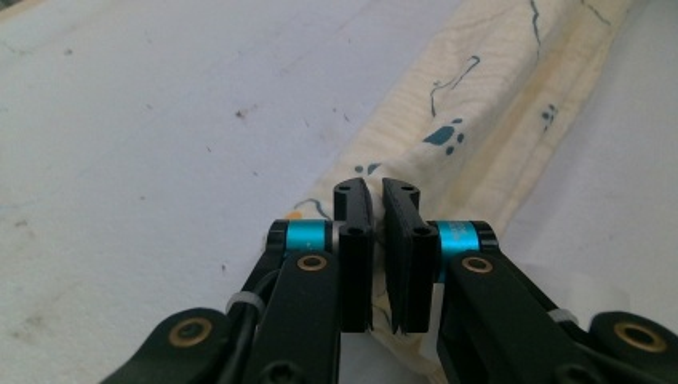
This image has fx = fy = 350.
(1) How far from the camera would you say the cloth at (470, 120) is?
A. 2.5 inches
B. 1.2 inches
C. 10.2 inches
D. 5.0 inches
Solution: D. 5.0 inches
(2) Which has the lower depth value, point (634, 18) or point (128, 156)?
A. point (128, 156)
B. point (634, 18)
Solution: A. point (128, 156)
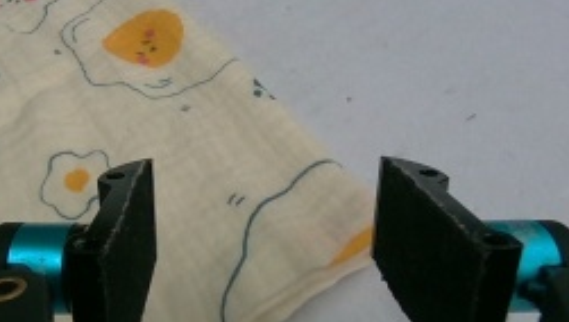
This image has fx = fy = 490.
(3) How far from the camera would you say point (483, 51) is?
A. 3.9 inches
B. 8.4 inches
Solution: B. 8.4 inches
(4) Which has the lower depth value, the cloth at (75, 121) or point (37, 314)?
A. the cloth at (75, 121)
B. point (37, 314)
Solution: B. point (37, 314)
